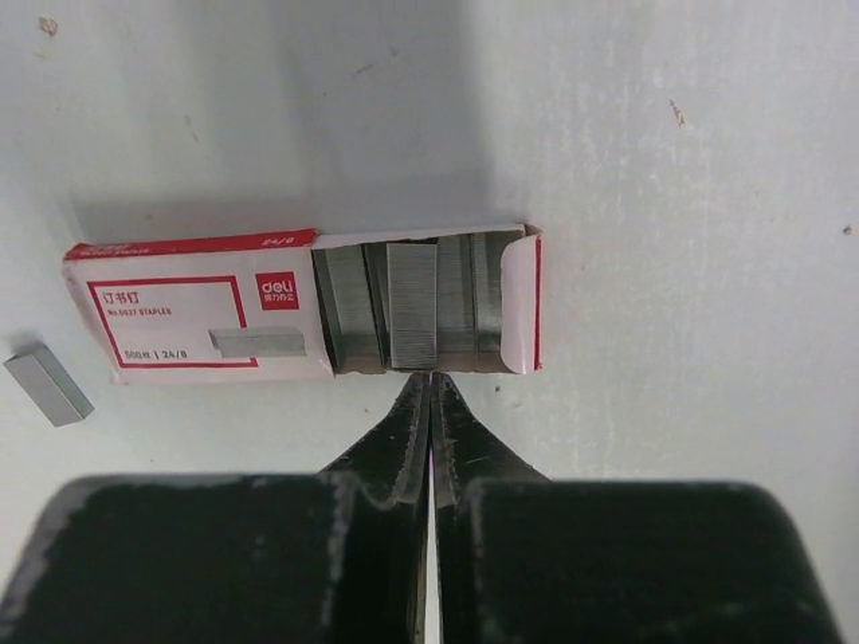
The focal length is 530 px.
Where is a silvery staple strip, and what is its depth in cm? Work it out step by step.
Pixel: (40, 374)
Endpoints: (23, 354), (77, 421)
Span in the image = sqrt((77 - 23)^2 + (421 - 354)^2) = 86 px
Physical span ≈ 2.7 cm
Depth = focal length * physical span / span in the image = 530 * 2.7 / 86 = 16.6 cm
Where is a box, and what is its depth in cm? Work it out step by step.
Pixel: (212, 309)
Endpoints: (81, 311), (539, 297)
Span in the image = sqrt((539 - 81)^2 + (311 - 297)^2) = 458 px
Physical span ≈ 12.3 cm
Depth = focal length * physical span / span in the image = 530 * 12.3 / 458 = 14.2 cm
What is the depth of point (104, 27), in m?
0.12
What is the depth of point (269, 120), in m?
0.12
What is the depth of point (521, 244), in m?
0.13
